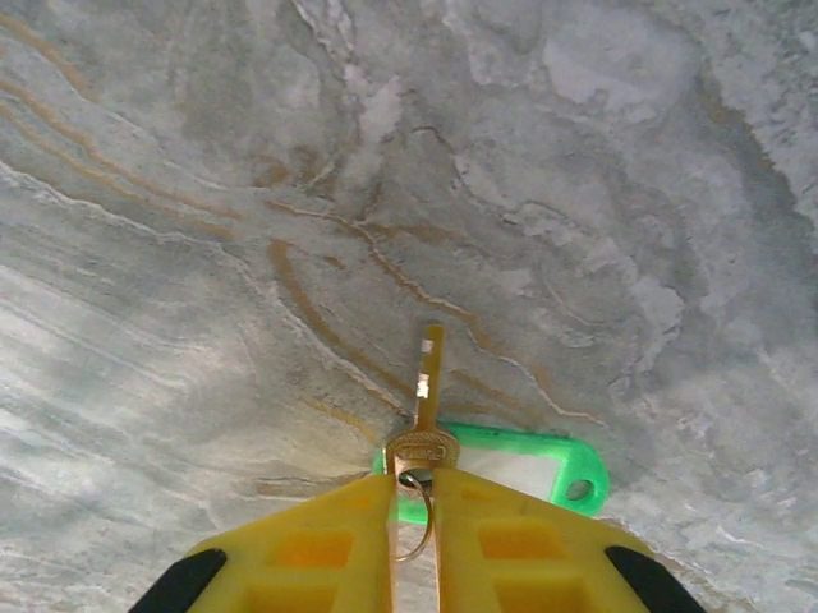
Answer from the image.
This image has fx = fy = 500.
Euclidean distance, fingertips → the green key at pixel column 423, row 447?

0.3 inches

